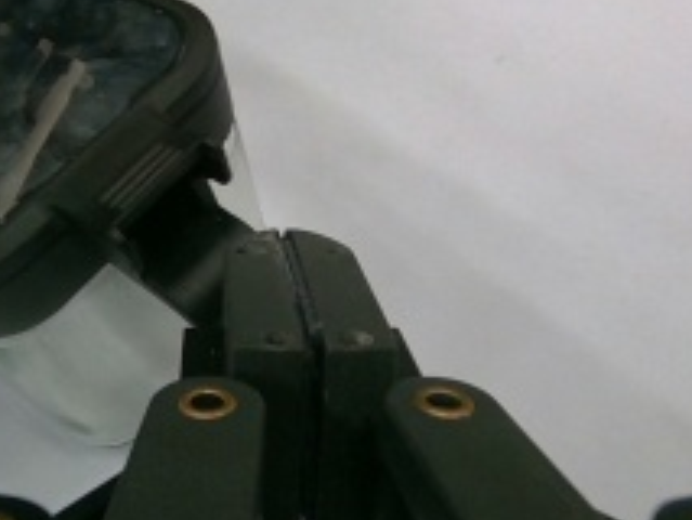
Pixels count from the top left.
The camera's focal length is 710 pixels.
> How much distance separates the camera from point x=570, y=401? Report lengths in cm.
17.6 cm
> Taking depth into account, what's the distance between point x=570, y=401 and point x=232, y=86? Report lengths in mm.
147 mm
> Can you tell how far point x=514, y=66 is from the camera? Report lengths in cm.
23.7 cm
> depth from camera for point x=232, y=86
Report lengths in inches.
9.6 in
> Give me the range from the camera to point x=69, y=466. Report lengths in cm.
17.2 cm
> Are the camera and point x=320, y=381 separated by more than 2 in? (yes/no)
Yes
